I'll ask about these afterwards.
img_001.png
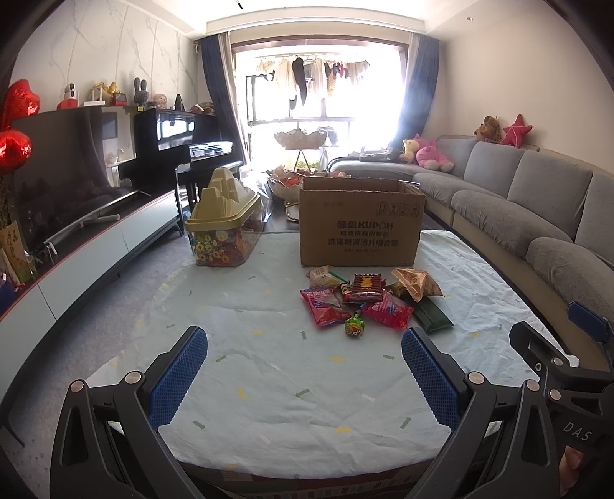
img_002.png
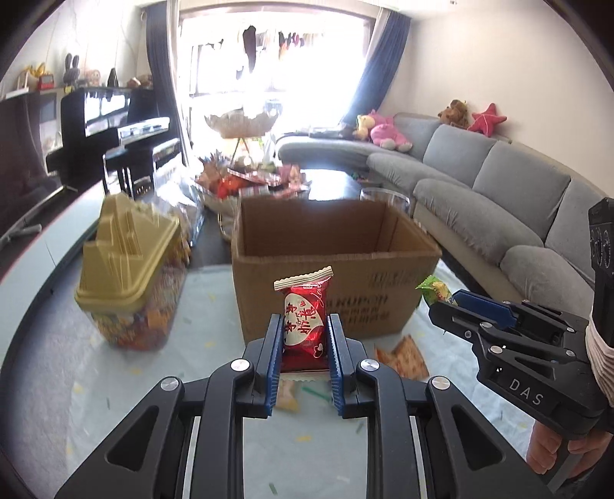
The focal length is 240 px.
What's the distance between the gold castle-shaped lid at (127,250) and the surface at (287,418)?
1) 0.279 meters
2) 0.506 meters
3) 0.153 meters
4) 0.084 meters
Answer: 1
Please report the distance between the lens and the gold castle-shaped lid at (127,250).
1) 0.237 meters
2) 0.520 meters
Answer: 1
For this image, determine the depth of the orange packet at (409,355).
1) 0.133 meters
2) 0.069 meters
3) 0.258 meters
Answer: 3
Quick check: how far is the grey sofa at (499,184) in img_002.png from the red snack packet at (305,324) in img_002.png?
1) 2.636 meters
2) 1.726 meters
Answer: 2
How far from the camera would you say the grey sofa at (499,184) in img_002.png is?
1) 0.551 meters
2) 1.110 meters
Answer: 2
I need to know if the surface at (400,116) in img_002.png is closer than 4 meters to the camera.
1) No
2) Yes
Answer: 2
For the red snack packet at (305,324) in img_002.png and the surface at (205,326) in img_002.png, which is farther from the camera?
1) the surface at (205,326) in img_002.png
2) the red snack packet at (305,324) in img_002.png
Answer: 1
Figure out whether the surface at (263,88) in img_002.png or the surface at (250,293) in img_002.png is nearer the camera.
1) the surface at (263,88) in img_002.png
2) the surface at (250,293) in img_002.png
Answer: 2
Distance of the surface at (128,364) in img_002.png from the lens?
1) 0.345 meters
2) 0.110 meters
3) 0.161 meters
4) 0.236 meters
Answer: 4
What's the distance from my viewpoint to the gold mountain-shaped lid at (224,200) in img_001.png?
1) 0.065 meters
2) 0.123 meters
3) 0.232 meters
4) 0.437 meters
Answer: 4
